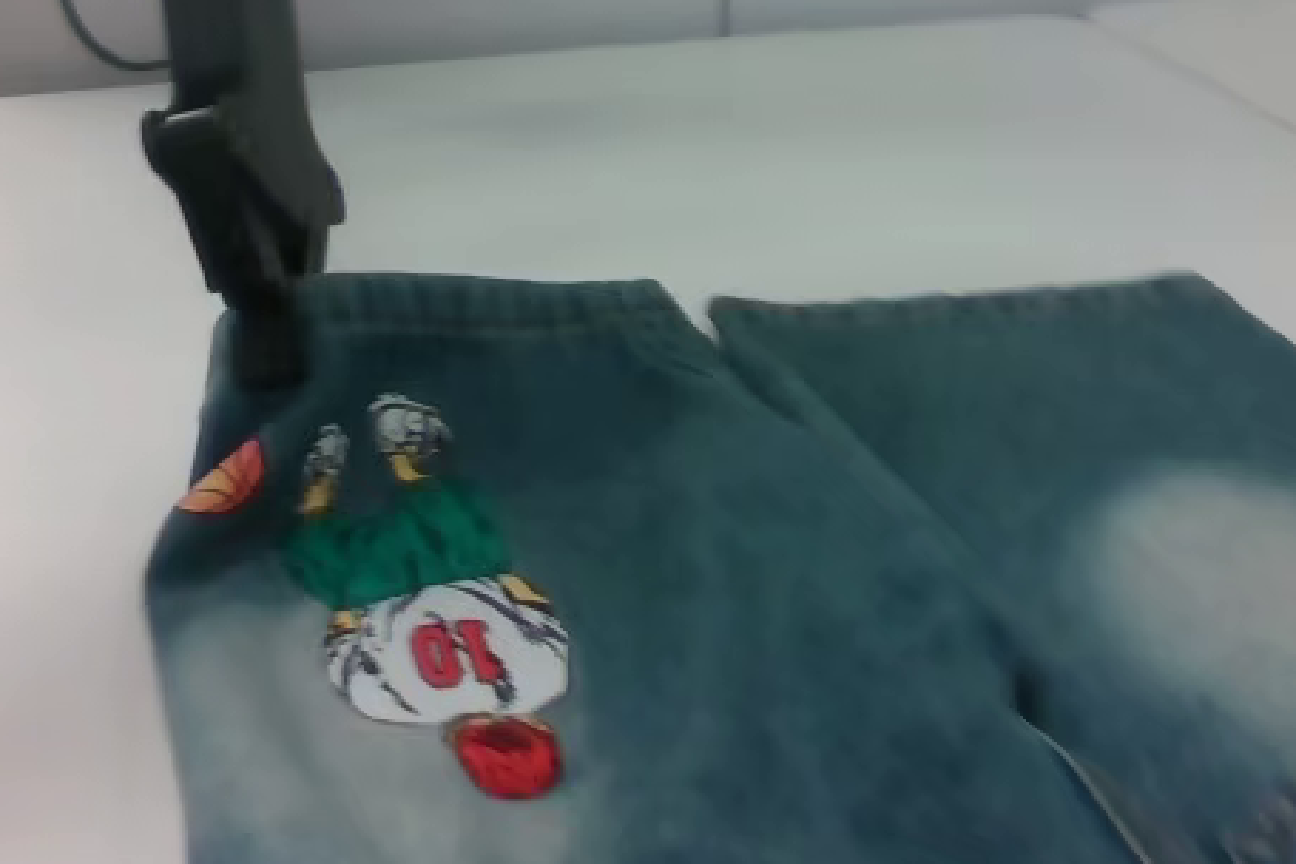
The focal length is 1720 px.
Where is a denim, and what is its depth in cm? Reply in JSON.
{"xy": [797, 740], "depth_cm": 39.9}
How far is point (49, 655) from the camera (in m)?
0.45
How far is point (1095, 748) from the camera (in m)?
0.40
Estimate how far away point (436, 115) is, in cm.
79.7
